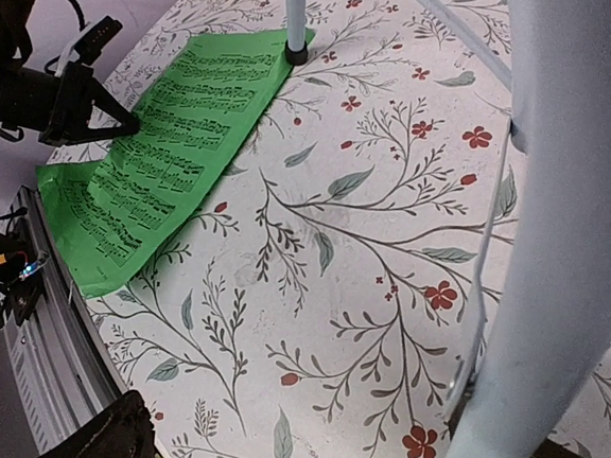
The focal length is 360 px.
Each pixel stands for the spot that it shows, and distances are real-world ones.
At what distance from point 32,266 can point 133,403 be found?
1.276 feet

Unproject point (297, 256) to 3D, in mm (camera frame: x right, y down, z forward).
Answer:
(-5, 16, 215)

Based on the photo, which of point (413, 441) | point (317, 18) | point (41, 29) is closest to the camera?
point (413, 441)

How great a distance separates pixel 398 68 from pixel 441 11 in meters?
0.07

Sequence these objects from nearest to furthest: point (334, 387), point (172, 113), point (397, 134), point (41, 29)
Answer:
point (334, 387) → point (397, 134) → point (172, 113) → point (41, 29)

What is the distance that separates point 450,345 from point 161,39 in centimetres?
53.7

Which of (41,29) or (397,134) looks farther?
(41,29)

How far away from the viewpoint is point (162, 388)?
8.58 inches

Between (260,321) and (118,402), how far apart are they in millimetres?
131

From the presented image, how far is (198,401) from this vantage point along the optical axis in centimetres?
20.3

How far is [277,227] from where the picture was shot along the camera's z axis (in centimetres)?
22.9

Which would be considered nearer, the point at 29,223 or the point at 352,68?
the point at 352,68

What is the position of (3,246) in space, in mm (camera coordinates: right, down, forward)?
(-389, 23, 353)

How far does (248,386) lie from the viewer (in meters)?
0.19

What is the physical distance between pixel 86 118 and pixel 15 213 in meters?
0.28

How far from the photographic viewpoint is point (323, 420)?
169mm

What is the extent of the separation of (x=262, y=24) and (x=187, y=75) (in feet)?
0.33

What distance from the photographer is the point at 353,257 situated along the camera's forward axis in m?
0.20

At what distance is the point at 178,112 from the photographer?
1.103 feet

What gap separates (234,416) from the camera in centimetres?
19.0

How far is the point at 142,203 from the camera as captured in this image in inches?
11.86

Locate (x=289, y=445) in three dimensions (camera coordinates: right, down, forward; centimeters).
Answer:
(-0.8, 11.6, 17.0)

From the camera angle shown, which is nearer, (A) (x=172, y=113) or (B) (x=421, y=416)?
(B) (x=421, y=416)
